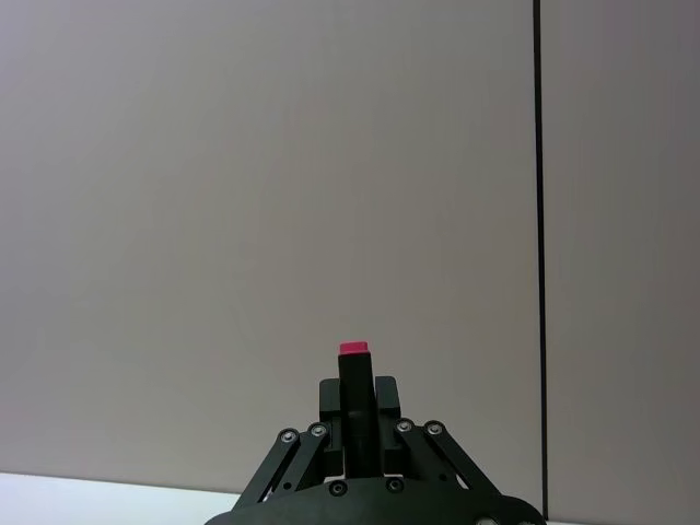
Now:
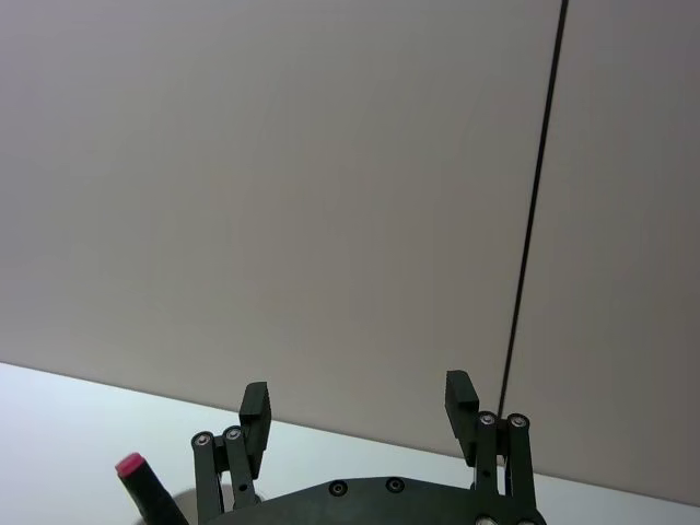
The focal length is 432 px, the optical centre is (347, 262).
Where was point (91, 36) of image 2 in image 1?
[58, 133]
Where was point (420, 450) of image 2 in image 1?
hidden
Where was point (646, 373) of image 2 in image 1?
[670, 399]
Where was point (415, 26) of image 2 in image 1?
[374, 84]
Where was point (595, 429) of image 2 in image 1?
[626, 461]
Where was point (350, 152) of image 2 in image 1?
[329, 214]
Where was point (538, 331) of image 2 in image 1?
[549, 369]
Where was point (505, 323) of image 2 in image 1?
[514, 364]
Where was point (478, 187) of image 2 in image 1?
[464, 233]
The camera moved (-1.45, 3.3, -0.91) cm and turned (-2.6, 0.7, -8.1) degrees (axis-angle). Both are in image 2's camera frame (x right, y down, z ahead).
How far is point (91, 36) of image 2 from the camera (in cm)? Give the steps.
Match in image 1: (58, 133)
Lens distortion: small
Corrected for the turn = (58, 133) rotated by (2.6, -0.7, 8.1) degrees = (68, 69)
Disparity in y = 69 − 36 = 33 px
Pixels from centre = 69 − 262 = -193 px
Depth = (focal length × move down − pixels from centre × move ahead) / disparity = (432 × 3.3 − (-193) × (-0.91)) / 33 = (1425.6 − 175.63) / 33 = 1249.97 / 33 = 37.9 cm
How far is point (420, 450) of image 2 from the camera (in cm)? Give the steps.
Match in image 1: hidden, so can't triangulate
Estimated depth ≈ 43.3 cm
